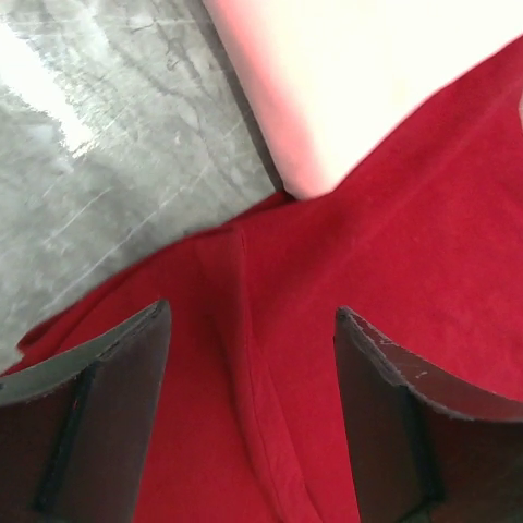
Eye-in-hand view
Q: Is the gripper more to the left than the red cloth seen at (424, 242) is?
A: Yes
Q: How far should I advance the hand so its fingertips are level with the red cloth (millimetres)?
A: 123 mm
